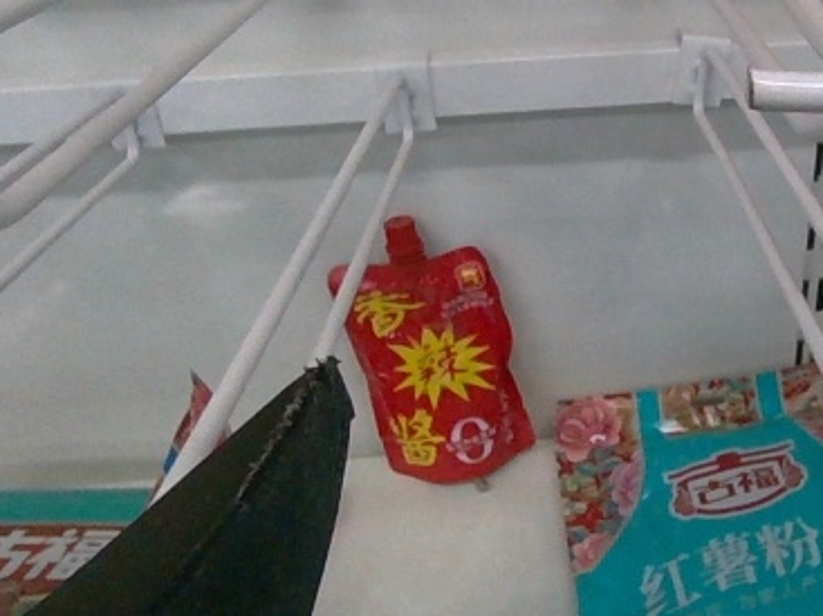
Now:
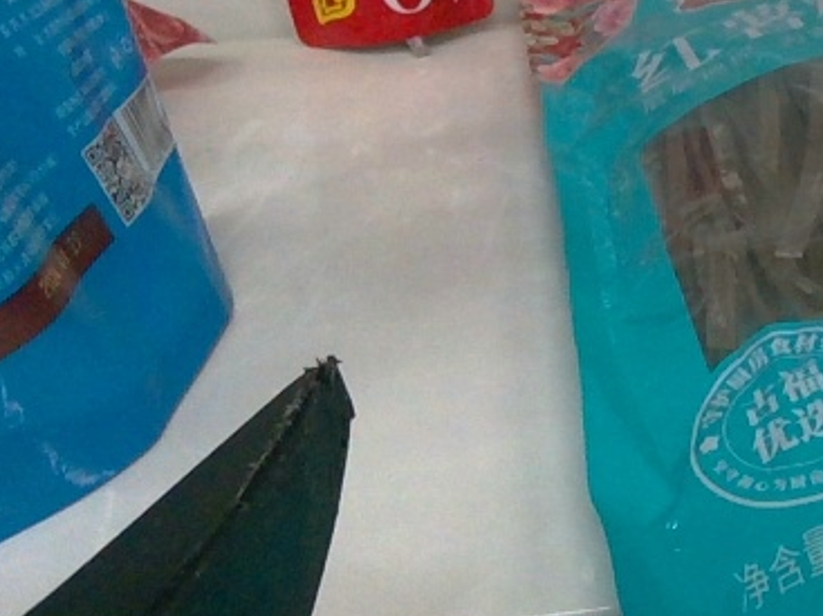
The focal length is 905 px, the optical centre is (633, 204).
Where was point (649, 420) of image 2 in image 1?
out of view
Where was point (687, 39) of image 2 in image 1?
[678, 565]
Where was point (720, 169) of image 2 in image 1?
out of view
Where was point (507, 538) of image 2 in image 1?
out of view
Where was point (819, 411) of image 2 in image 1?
out of view
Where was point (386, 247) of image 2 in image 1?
out of view
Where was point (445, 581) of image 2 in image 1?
out of view
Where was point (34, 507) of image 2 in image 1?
out of view
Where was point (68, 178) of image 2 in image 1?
out of view
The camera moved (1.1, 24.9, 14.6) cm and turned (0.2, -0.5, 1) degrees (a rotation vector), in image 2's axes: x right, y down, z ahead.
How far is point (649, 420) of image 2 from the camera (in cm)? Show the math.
In image 1: out of view, so can't triangulate
Depth ≈ 18.6 cm
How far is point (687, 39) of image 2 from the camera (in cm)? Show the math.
In image 1: (678, 565)
Lens distortion: small
Corrected for the turn = (678, 565) rotated by (-0.2, 0.5, -1) degrees = (692, 568)
Parallax in y = 568 - 39 = 529 px
Pixels from centre = 568 - 204 = 364 px
Depth = (focal length × move down - pixels from centre × move ahead) / parallax = (905 × 24.9 - 364 × 14.6) / 529 = (22534.5 - 5314.4) / 529 = 17220.1 / 529 = 32.6 cm
